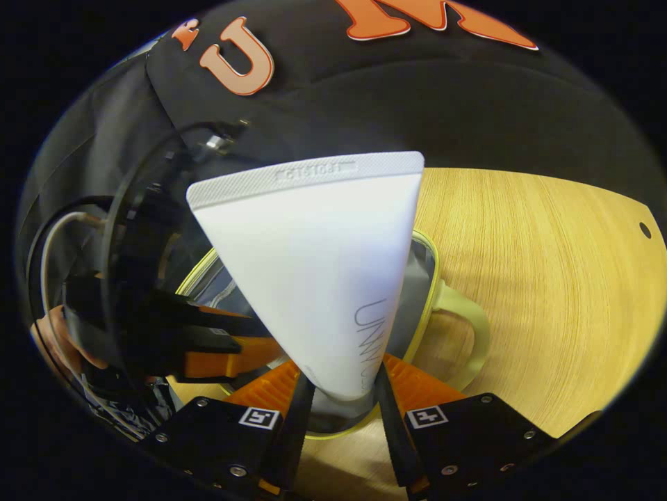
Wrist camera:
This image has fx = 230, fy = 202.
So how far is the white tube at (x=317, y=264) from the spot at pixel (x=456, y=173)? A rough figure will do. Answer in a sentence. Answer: The white tube at (x=317, y=264) and the spot at pixel (x=456, y=173) sit about 51 centimeters from each other.
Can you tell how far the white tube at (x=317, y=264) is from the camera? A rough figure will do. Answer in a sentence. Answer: The white tube at (x=317, y=264) sits 5 centimeters from the camera.
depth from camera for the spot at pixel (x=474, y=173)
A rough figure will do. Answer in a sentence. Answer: From the viewpoint of this photo, the spot at pixel (x=474, y=173) is 40 centimeters away.
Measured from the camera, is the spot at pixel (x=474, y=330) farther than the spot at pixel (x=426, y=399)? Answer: yes
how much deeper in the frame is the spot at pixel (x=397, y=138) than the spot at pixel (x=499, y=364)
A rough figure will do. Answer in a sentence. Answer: The spot at pixel (x=397, y=138) sits deeper in the scene than the spot at pixel (x=499, y=364), by 28 centimeters.
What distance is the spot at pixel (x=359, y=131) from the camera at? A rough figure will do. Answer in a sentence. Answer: The distance between the lens and the spot at pixel (x=359, y=131) is 45 centimeters.
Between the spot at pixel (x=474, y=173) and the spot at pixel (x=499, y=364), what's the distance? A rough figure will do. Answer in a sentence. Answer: The direct distance between the spot at pixel (x=474, y=173) and the spot at pixel (x=499, y=364) works out to 44 centimeters.
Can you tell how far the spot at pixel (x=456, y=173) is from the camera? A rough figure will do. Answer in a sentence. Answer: The spot at pixel (x=456, y=173) has a depth from the camera of 42 centimeters.
